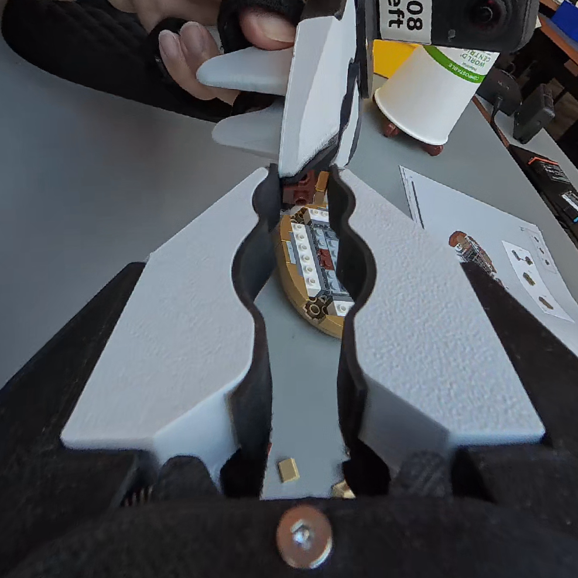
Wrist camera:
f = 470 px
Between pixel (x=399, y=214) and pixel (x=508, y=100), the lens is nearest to pixel (x=399, y=214).
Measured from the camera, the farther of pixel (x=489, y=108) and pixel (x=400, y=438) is pixel (x=489, y=108).
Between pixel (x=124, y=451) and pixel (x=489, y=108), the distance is 75.1 cm.
